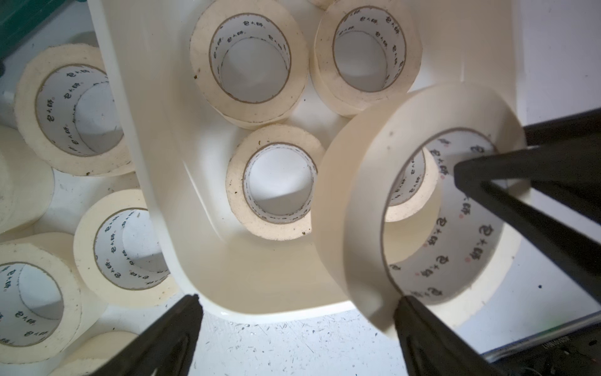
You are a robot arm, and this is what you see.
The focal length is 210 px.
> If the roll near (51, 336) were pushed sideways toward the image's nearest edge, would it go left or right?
Left
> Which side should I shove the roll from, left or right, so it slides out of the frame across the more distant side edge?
Left
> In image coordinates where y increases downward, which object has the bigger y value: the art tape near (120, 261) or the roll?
The roll
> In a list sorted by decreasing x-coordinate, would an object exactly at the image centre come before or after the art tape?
Before
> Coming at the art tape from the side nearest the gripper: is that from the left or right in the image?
Right
